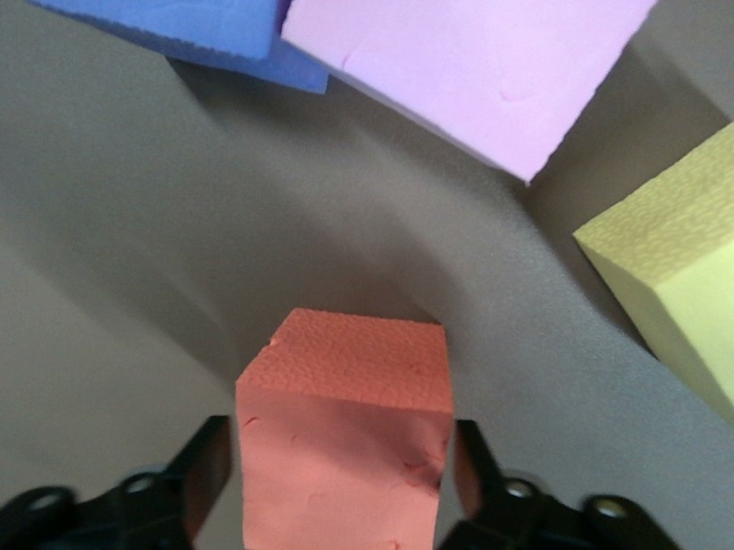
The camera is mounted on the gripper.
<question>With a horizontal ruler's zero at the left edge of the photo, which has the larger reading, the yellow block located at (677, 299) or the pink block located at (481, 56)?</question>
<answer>The yellow block</answer>
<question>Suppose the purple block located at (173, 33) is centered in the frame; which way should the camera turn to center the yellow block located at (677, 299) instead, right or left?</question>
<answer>Right</answer>
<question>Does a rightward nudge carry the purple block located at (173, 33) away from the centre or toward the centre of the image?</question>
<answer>Toward the centre</answer>
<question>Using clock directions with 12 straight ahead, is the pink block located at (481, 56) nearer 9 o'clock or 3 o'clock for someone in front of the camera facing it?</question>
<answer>9 o'clock</answer>
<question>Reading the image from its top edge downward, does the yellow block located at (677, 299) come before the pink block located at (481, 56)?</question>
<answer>No</answer>
